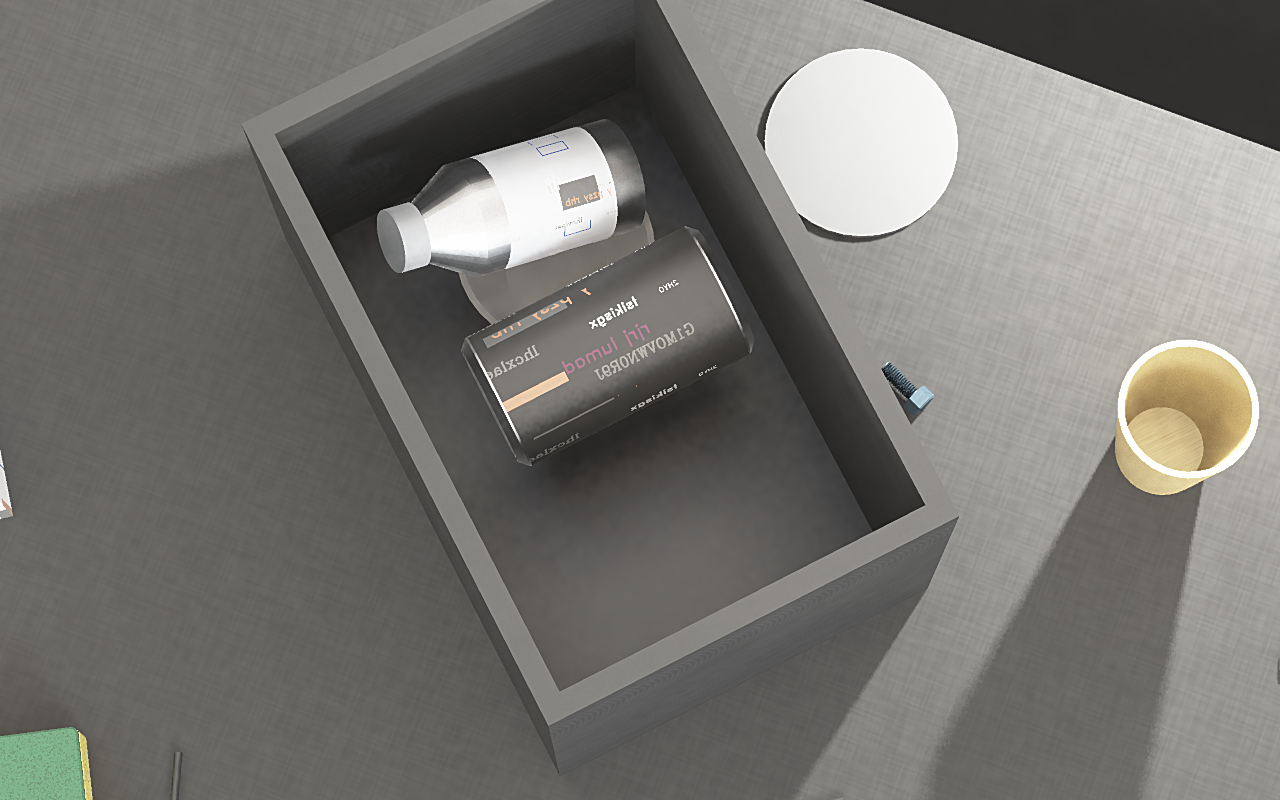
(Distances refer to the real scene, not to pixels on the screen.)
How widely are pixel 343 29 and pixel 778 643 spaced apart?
394 mm

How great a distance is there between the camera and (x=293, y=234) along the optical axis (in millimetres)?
1904

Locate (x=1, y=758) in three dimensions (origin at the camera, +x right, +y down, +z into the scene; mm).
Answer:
(-303, 170, 1986)

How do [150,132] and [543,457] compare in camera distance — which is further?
[150,132]

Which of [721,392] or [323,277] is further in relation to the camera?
[721,392]

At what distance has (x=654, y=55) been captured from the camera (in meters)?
1.96

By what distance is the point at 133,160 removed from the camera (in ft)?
6.81

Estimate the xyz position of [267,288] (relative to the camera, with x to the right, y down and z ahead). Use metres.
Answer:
(-0.183, -0.055, 2.062)

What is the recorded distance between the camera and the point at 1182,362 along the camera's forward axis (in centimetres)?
197.3

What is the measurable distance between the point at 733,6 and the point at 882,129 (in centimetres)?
9.8

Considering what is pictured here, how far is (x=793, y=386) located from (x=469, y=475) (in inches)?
6.46

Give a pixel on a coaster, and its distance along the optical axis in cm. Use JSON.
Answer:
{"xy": [862, 142], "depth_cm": 207.1}

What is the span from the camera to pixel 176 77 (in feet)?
6.83

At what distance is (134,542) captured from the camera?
80.27 inches

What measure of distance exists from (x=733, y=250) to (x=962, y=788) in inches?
11.09

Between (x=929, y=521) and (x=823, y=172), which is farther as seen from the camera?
(x=823, y=172)

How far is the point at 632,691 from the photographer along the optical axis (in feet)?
6.01

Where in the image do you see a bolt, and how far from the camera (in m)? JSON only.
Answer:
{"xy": [908, 389], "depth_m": 2.042}

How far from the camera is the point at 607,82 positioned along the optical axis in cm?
204.8
